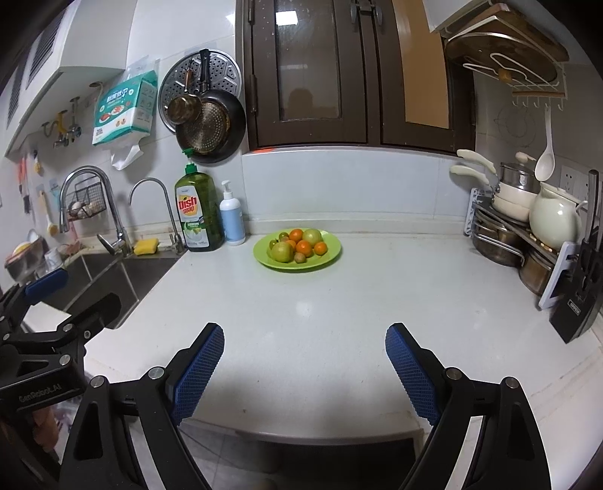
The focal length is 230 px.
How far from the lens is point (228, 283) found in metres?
0.48

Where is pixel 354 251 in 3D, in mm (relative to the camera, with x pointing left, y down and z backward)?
(-128, -21, -584)

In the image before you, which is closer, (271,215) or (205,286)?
(205,286)

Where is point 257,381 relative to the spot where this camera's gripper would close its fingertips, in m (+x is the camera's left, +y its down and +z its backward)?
(0.064, 0.127, -0.149)

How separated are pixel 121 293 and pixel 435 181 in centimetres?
94.9

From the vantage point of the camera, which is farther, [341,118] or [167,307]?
[341,118]

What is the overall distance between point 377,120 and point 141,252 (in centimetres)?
88.1

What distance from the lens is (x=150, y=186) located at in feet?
2.15

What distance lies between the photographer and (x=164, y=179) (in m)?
0.64

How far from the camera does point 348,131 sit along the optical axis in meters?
0.61

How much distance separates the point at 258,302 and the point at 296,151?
0.42m

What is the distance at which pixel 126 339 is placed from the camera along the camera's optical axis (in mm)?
328

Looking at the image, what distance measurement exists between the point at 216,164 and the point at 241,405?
624mm

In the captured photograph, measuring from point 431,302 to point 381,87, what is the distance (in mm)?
610

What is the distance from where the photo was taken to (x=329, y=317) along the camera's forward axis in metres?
0.39

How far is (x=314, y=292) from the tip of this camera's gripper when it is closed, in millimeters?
319

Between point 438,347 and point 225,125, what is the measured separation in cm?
68.2

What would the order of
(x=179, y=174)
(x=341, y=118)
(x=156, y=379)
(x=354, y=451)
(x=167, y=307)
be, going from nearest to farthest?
1. (x=156, y=379)
2. (x=354, y=451)
3. (x=167, y=307)
4. (x=341, y=118)
5. (x=179, y=174)

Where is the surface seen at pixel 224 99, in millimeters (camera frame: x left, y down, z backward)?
(213, -426, -487)

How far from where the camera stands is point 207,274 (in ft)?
1.70

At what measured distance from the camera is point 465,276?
455mm

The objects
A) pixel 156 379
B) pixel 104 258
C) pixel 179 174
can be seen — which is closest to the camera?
pixel 156 379

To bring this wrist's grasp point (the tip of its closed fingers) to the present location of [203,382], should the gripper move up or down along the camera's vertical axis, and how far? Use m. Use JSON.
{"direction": "down", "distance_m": 0.019}

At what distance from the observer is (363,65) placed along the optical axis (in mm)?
496

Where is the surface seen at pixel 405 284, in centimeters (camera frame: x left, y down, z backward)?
(-20.9, 5.1, -45.1)

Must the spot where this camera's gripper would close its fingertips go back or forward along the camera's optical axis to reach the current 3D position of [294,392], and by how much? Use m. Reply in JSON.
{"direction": "forward", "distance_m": 0.134}
